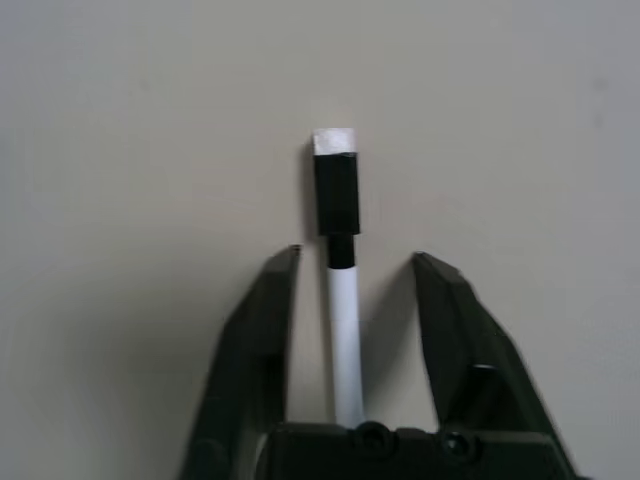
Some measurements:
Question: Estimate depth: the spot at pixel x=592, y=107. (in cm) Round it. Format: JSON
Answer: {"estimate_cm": 13}

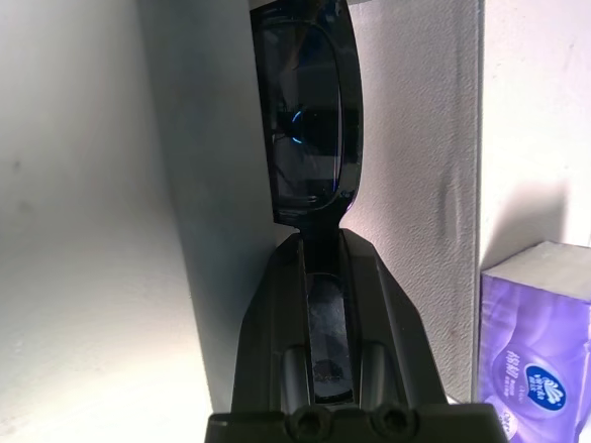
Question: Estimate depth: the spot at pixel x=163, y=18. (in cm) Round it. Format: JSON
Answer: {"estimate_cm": 11}

